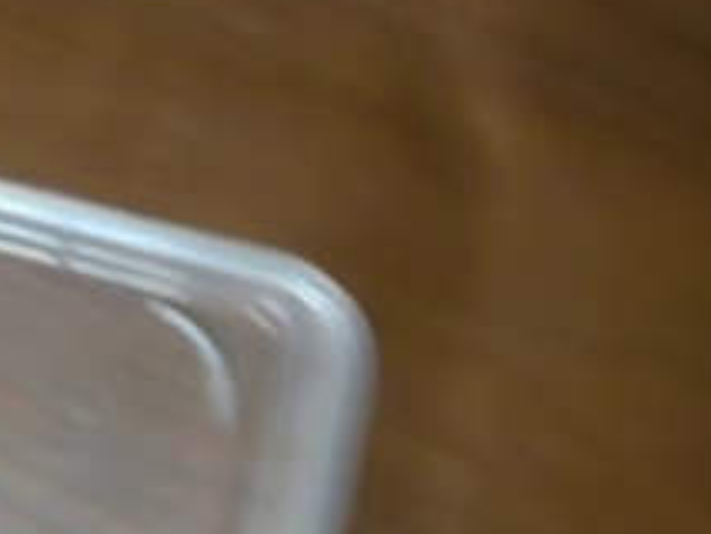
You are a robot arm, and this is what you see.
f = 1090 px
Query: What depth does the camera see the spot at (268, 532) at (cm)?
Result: around 32.2 centimeters
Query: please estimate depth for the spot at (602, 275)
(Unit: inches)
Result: around 13.3 inches
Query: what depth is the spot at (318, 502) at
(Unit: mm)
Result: around 324 millimeters
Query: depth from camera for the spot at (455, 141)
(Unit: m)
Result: around 0.332 meters
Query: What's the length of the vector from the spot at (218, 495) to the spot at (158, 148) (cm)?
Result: around 10.5 centimeters
